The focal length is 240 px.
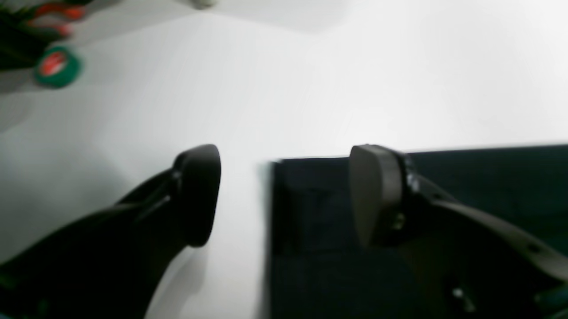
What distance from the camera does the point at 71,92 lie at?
0.320 m

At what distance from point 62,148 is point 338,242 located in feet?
1.151

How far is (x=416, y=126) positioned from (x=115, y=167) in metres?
0.341

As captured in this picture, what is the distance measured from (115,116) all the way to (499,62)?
0.454m

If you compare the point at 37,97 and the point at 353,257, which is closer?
the point at 353,257

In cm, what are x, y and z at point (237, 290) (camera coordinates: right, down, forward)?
(-4.9, 12.3, 23.0)

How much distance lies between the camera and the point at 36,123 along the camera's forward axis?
1.030 feet

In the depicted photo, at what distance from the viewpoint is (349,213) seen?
0.780ft

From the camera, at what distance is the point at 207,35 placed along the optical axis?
0.318m

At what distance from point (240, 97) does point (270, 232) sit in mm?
159

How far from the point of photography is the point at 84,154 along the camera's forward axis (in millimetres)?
292

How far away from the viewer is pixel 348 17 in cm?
29.8

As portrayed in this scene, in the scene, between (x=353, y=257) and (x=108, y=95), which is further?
(x=108, y=95)

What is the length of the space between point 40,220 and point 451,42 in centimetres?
51.8

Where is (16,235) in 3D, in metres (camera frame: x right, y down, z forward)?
(-0.319, 0.087, 0.274)

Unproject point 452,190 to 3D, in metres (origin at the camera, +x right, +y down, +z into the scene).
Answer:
(0.159, 0.028, 0.233)

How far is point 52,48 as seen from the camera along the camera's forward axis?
0.333 metres

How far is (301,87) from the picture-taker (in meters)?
0.280

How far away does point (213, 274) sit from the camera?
237mm

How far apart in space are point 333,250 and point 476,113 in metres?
0.205
